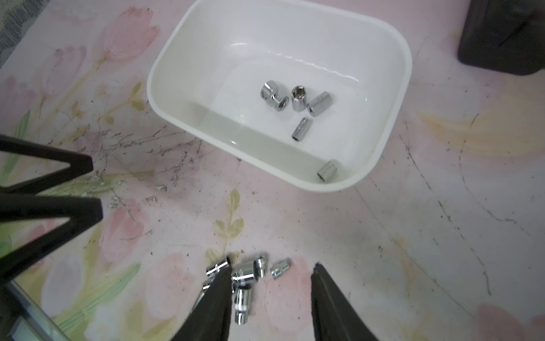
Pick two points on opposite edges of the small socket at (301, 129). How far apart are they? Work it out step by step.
Real size ≈ 3.0 cm
Edge pixels: (295, 140), (308, 118)
Apparent size = √((308 − 295)² + (140 − 118)²) = 26 px
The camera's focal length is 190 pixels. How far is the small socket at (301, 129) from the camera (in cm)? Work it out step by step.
Depth = focal length × real size ÷ apparent size = 190 × 3.0 ÷ 26 = 21.9 cm
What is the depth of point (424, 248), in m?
0.185
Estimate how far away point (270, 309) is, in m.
0.195
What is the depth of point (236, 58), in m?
0.279
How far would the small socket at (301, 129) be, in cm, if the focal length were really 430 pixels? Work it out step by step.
Depth = focal length × real size ÷ apparent size = 430 × 3.0 ÷ 26 = 49.6 cm
